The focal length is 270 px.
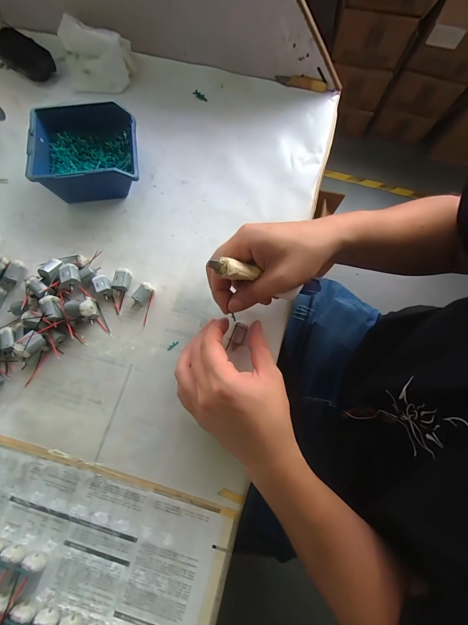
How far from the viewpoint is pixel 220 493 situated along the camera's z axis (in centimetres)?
28.3

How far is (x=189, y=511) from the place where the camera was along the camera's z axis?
0.914 feet

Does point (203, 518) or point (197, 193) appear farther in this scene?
point (197, 193)

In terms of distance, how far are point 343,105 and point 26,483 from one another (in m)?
1.667

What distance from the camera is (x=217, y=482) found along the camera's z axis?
286 mm

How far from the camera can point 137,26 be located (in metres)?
0.421

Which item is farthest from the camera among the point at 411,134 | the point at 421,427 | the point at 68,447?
the point at 411,134

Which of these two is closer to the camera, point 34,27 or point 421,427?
point 421,427

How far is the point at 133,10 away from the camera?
40.3cm

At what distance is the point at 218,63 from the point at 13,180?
361 mm

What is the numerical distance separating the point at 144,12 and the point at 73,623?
737 millimetres

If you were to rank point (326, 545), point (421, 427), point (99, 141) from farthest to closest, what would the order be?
point (99, 141), point (421, 427), point (326, 545)

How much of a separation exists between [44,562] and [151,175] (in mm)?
457

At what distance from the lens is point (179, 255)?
35.7 centimetres

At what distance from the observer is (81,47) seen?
1.352 ft

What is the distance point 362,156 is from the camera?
1.436 metres

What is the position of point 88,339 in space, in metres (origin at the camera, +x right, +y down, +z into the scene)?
(-0.173, 0.032, 0.323)

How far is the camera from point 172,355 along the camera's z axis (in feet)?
1.056

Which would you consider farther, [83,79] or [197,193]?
[83,79]

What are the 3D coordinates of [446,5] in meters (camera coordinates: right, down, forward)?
(0.725, -1.046, 0.932)

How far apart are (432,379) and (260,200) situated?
291mm

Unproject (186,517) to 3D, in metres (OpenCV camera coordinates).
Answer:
(-0.048, 0.208, 0.277)

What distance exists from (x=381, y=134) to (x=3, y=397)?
1.759m
